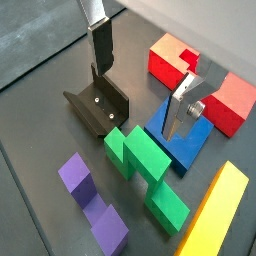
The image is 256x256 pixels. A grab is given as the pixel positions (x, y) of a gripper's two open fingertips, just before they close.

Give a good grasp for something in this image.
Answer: [[122, 179], [165, 149]]

